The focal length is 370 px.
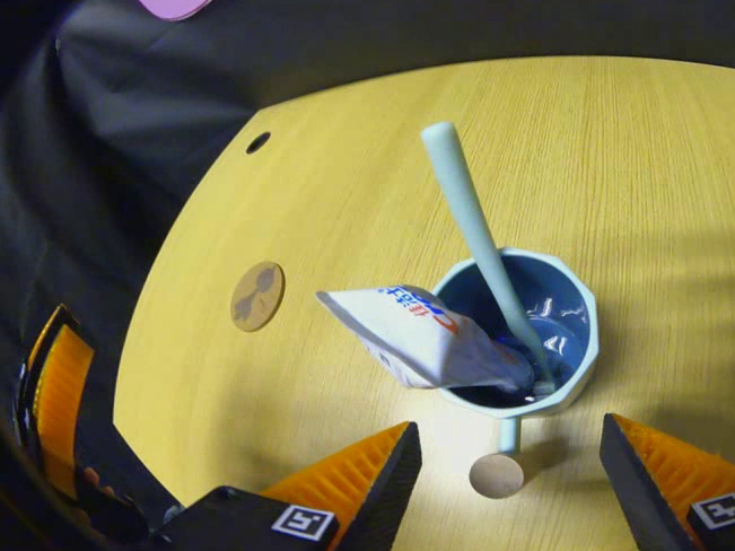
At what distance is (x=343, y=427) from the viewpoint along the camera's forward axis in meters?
0.27

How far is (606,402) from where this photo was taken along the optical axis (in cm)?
17.3

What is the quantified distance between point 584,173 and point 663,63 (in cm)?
27.1

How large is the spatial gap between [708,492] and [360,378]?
0.820 feet

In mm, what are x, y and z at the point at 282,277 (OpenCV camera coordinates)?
(-94, 2, 388)

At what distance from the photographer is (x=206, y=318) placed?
1.465 ft

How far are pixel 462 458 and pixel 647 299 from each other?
0.18 meters

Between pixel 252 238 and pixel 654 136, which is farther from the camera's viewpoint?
pixel 252 238

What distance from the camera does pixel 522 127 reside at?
1.044 ft

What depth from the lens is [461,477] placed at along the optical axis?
0.20m

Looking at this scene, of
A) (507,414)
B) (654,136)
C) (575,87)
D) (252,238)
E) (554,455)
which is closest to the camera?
(507,414)

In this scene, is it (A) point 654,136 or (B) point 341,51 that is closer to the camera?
(A) point 654,136

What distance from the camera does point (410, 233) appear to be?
320 mm

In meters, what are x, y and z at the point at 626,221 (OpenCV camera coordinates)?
(0.191, -0.048, 0.218)

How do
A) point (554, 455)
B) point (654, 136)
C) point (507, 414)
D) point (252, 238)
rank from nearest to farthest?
1. point (507, 414)
2. point (554, 455)
3. point (654, 136)
4. point (252, 238)

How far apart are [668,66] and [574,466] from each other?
51.7 cm

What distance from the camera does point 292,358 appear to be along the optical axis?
32.9cm

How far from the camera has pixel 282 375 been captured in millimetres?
328

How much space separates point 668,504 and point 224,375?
413mm

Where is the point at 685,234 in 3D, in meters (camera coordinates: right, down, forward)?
(0.228, -0.037, 0.186)

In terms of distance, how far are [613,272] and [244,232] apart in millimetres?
449

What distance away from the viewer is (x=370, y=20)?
40.2 cm
